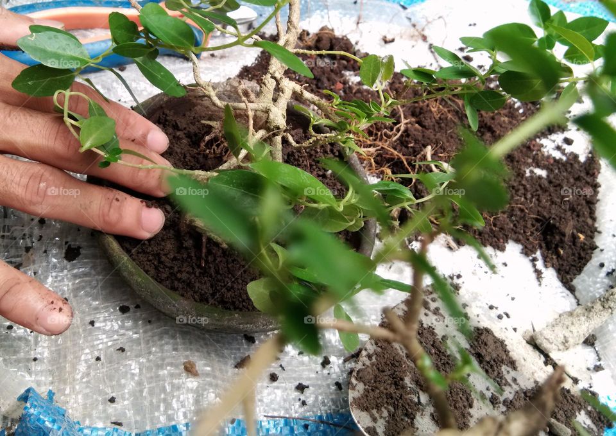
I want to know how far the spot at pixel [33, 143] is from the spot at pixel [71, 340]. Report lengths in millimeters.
119
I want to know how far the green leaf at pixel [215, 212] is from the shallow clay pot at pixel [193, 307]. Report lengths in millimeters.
179
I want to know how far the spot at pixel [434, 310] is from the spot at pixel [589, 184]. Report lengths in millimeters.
152
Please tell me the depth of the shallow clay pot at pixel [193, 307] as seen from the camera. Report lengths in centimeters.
37.3
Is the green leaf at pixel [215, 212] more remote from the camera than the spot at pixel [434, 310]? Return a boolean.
false
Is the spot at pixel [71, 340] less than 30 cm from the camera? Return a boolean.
false
